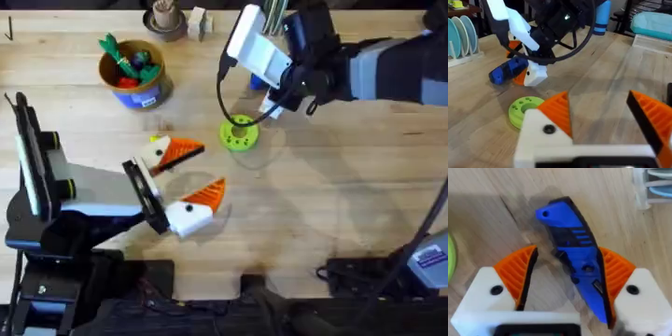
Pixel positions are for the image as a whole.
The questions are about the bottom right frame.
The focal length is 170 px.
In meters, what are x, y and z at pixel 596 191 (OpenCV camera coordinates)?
(0.050, -0.084, 0.236)

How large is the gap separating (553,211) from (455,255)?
0.102 meters

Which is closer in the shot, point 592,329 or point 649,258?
point 592,329

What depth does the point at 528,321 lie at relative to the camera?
11.1 cm

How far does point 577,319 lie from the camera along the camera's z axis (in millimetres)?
111

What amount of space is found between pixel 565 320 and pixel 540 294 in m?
0.124

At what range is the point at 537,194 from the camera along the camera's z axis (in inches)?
7.74

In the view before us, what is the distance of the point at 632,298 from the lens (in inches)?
5.15

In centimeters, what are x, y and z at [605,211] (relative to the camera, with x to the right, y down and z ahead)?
(6.8, -6.1, 25.2)

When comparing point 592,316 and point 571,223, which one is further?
point 592,316

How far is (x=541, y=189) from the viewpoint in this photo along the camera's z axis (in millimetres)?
197

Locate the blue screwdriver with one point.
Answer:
(571, 238)

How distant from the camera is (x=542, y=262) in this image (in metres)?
0.220

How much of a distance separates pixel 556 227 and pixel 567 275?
85 millimetres

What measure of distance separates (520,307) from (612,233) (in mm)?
187

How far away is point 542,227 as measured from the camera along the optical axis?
8.23 inches

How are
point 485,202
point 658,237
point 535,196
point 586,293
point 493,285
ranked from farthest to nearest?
point 658,237 → point 586,293 → point 535,196 → point 485,202 → point 493,285

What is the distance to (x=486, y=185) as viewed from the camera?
0.555ft
